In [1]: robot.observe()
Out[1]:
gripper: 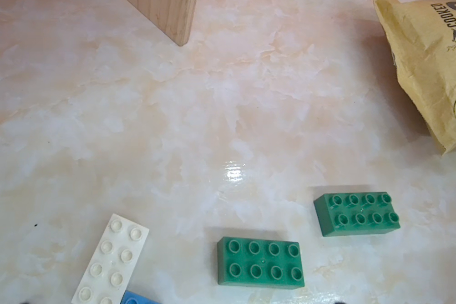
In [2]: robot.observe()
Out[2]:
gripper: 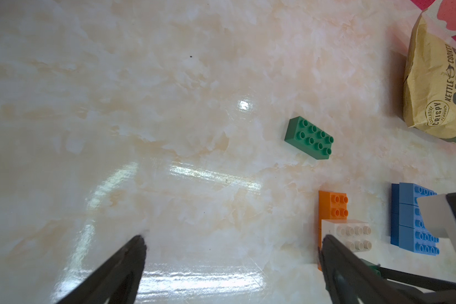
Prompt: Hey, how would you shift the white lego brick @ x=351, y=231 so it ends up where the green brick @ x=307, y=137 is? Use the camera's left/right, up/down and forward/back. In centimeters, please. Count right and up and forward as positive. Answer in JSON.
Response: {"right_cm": -4.4, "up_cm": 10.5, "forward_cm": 2.2}

